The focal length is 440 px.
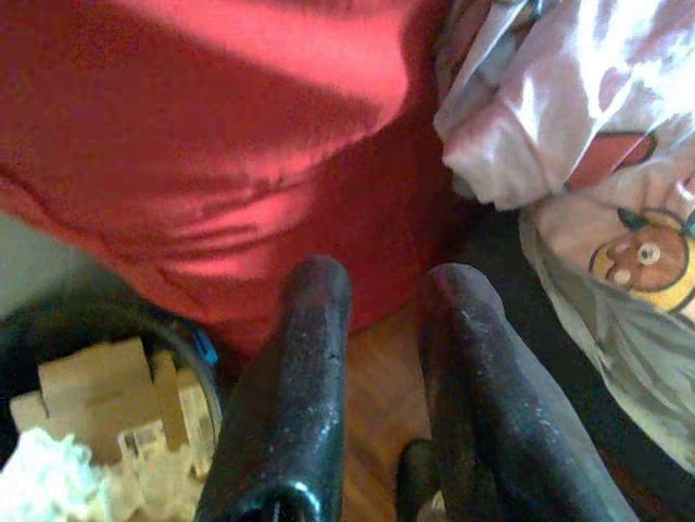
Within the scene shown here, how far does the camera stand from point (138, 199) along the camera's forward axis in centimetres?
25.2

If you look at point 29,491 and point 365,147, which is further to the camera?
point 29,491

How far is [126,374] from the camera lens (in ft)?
1.676

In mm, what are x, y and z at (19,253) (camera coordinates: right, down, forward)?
(-288, -10, 383)

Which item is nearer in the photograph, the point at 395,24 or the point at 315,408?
the point at 315,408

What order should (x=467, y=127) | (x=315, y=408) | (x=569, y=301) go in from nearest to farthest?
(x=315, y=408), (x=467, y=127), (x=569, y=301)

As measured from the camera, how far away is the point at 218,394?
460mm

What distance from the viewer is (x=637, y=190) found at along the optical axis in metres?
0.276

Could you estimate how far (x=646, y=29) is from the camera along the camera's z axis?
9.75 inches

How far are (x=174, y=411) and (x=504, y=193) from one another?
0.444 m

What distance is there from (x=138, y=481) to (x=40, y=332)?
0.656 ft

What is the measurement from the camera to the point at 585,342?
413mm

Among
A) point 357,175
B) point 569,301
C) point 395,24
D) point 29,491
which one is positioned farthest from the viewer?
point 29,491

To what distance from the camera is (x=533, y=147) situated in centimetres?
26.6

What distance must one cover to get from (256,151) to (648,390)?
0.395 metres

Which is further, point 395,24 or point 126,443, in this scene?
point 126,443

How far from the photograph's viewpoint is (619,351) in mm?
388

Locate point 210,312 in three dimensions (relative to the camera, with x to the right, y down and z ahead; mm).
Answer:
(-125, 45, 402)

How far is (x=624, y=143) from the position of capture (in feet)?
0.875

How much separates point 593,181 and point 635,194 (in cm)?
2.6

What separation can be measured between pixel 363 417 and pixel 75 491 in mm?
367

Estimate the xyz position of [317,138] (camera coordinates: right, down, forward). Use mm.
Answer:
(-17, -74, 256)

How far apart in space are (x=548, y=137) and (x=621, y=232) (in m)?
0.080
